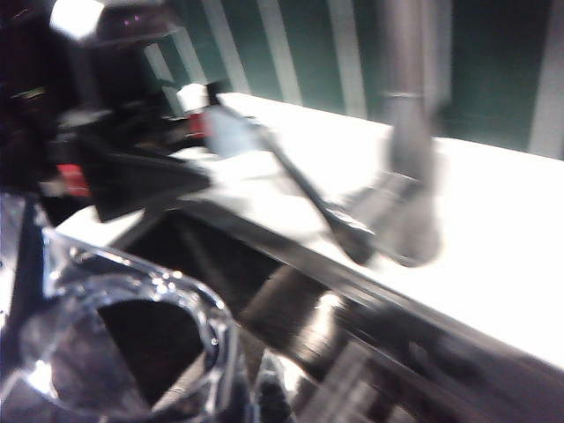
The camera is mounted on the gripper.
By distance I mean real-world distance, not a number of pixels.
Q: How far would I have to move to get from pixel (479, 84) to pixel (326, 361) in a straight line?
A: 8.8 in
Q: What distance separates pixel (389, 271) from the camera?
A: 12.5 in
Q: What's the depth to pixel (509, 203)?
A: 12.6 in
Q: Checking: how far is pixel (389, 271) from pixel (509, 203)?
A: 4.4 in
